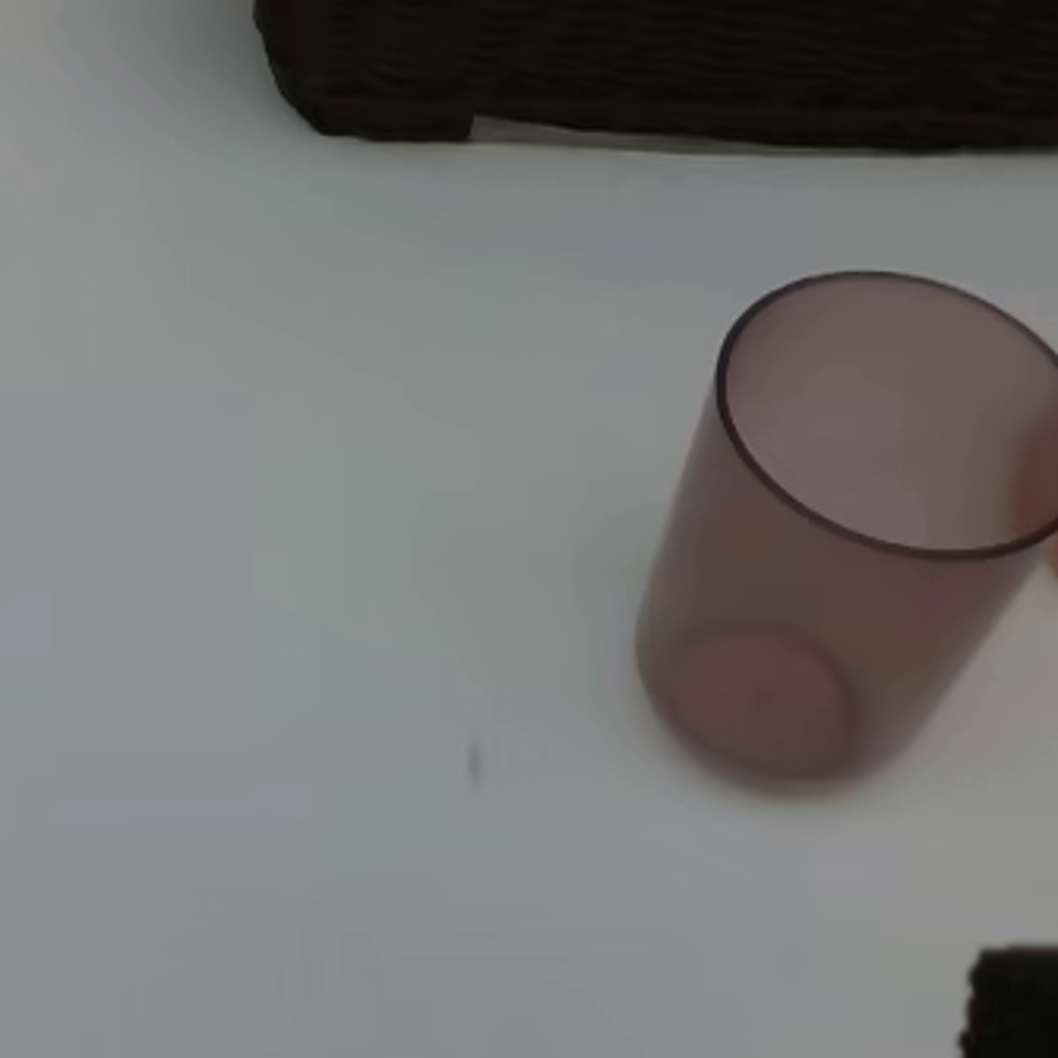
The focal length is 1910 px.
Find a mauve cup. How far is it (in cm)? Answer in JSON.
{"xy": [895, 440], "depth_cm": 41.1}
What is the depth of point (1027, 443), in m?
0.383
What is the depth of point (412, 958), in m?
0.407
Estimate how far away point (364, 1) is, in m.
0.504
